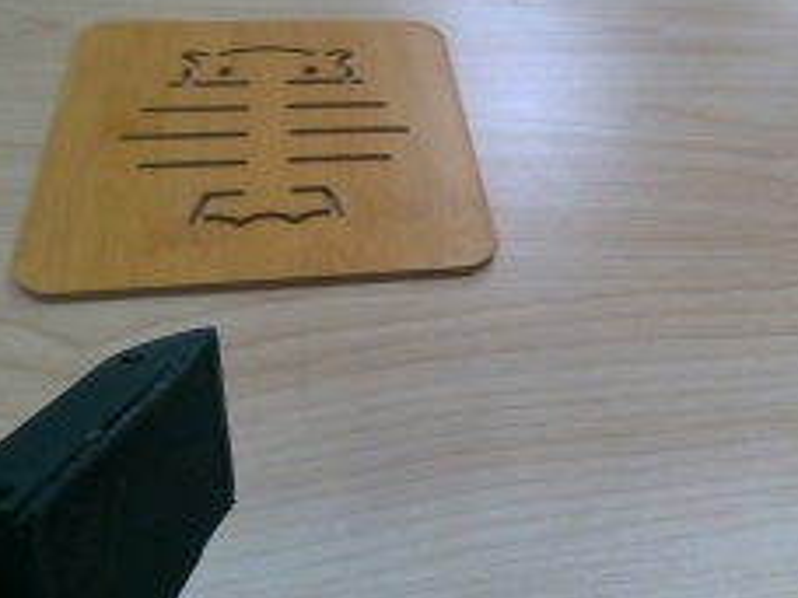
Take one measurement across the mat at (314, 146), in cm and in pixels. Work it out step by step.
Physical size ≈ 13.9 cm
Endpoints: (43, 162), (470, 137)
Size in the image = √((470 - 43)² + (162 - 137)²) = 428 px
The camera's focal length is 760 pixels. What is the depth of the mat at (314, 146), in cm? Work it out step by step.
Depth = focal length × physical size / size in the image = 760 × 13.9 / 428 = 24.7 cm
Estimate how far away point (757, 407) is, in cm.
21.7
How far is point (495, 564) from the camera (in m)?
0.18
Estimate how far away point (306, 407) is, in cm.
20.0
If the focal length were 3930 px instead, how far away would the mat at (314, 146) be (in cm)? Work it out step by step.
Depth = focal length × physical size / size in the image = 3930 × 13.9 / 428 = 127.6 cm
